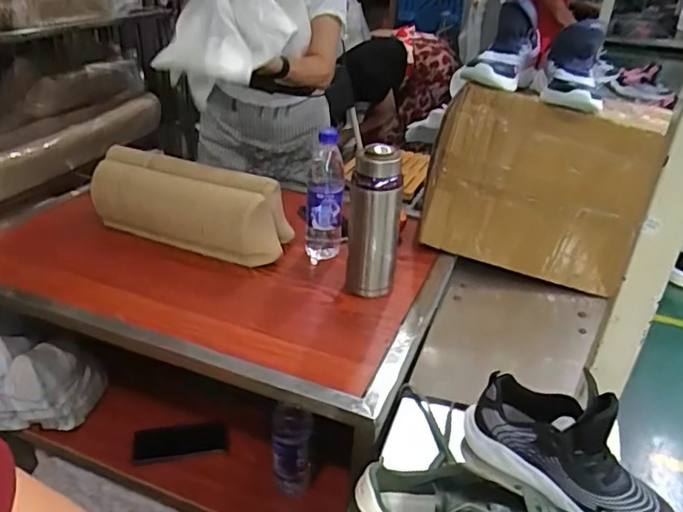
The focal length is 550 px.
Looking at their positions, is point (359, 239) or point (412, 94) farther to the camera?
point (412, 94)

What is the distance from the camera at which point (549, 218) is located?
0.957 m

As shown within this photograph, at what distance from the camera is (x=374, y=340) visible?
2.654 feet

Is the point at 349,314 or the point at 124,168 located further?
the point at 124,168

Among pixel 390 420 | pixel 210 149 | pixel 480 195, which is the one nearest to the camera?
pixel 390 420

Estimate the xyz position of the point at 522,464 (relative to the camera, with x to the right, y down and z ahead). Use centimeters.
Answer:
(20.2, 23.3, 61.6)

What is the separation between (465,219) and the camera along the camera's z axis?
3.223 feet

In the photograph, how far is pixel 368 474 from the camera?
0.513 m

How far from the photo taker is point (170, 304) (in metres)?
0.835

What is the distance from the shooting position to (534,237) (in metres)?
0.979

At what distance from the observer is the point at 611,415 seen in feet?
1.807

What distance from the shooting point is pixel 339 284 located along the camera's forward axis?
3.100ft

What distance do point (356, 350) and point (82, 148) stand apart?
1411mm

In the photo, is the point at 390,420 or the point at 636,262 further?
the point at 390,420

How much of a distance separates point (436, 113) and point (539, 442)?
82.0 centimetres

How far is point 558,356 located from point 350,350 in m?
0.441

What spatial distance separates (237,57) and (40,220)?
483 mm

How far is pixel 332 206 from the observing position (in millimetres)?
950

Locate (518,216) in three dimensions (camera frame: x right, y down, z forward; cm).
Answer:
(31.0, -6.9, 96.7)

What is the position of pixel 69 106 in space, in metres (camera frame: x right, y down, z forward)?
(-0.943, -0.517, 1.915)

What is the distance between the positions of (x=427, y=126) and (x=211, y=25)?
0.523m

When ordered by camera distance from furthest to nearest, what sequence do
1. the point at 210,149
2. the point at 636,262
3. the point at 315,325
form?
the point at 210,149
the point at 315,325
the point at 636,262

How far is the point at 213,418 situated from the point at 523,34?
89.0cm
